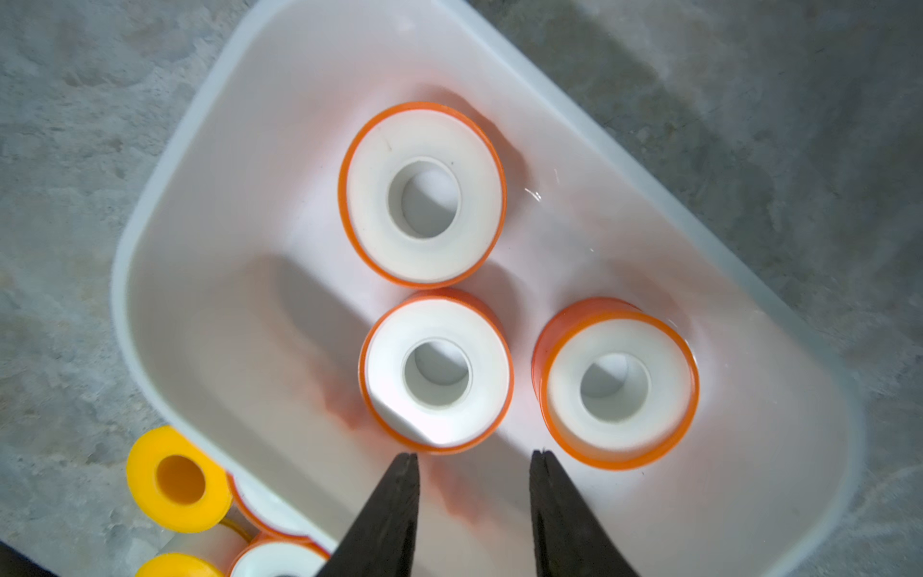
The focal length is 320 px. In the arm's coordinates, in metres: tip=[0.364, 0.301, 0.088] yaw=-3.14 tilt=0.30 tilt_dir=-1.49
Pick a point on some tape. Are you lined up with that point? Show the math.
Tape: pixel (613, 365)
Where the gripper would land: (471, 380)
Offset right in the image ≈ 0.070 m
Offset up in the image ≈ 0.002 m
Image right, in the arm's axes = (cos(yaw), sin(yaw)) = (cos(-3.14), sin(-3.14)) = (-1.000, -0.002)
Image up, in the arm's axes = (-sin(yaw), cos(yaw)) = (0.002, -1.000)
Move = offset right × image right + offset up × image up = 0.070 × (-1.000, -0.002) + 0.002 × (0.002, -1.000) = (-0.070, -0.002) m
Target = tip + move = (0.364, 0.301) + (-0.070, -0.002) = (0.294, 0.299) m
Length of the move = √((-0.070)² + (-0.002)²) = 0.070 m
Lined up (within 0.02 m)? 0.070 ≥ 0.02, so no
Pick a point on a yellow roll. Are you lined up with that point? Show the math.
Yellow roll: pixel (178, 483)
Where the gripper would land: (471, 380)
Offset right in the image ≈ -0.159 m
Offset up in the image ≈ -0.064 m
Image right, in the arm's axes = (cos(yaw), sin(yaw)) = (cos(-3.14), sin(-3.14)) = (-1.000, -0.002)
Image up, in the arm's axes = (-sin(yaw), cos(yaw)) = (0.002, -1.000)
Move = offset right × image right + offset up × image up = -0.159 × (-1.000, -0.002) + (-0.064) × (0.002, -1.000) = (0.159, 0.064) m
Target = tip + move = (0.364, 0.301) + (0.159, 0.064) = (0.523, 0.365) m
Length of the move = √(0.159² + 0.064²) = 0.171 m
Lined up (within 0.02 m)? 0.171 ≥ 0.02, so no
